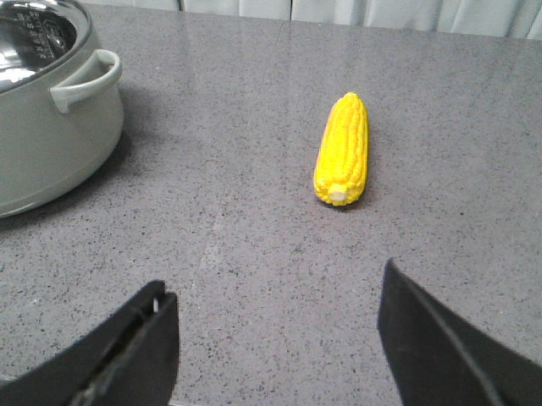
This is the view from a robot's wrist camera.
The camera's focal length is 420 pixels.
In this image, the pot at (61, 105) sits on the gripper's left.
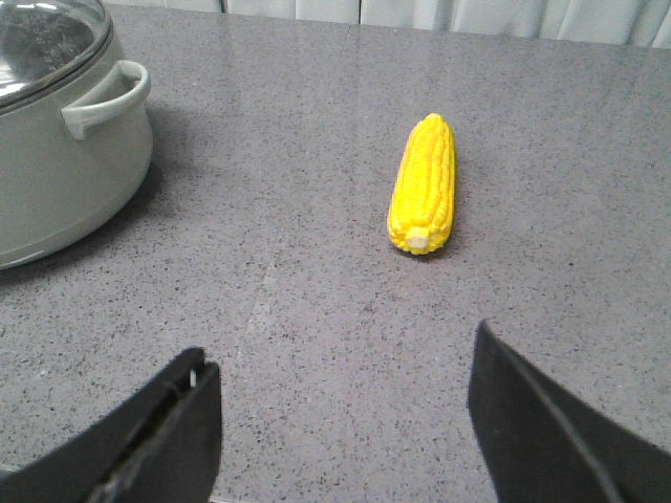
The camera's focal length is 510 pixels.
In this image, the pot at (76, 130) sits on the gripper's left.
